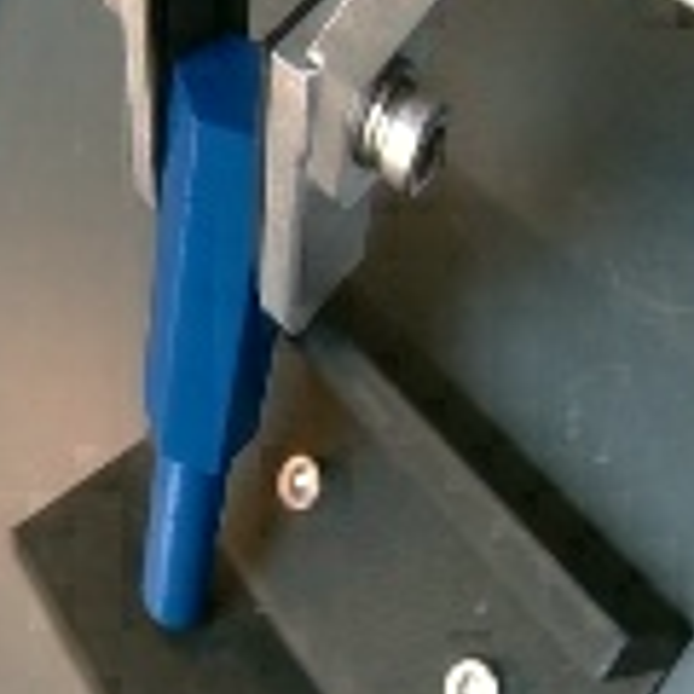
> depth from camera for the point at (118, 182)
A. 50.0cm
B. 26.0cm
B
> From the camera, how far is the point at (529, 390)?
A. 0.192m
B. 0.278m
A
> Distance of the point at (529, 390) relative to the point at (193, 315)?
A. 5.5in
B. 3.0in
B
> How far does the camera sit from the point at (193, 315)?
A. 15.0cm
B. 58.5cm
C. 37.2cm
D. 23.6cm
A
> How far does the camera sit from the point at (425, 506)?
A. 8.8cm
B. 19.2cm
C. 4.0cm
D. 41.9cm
B
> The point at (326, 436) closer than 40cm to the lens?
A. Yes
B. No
A
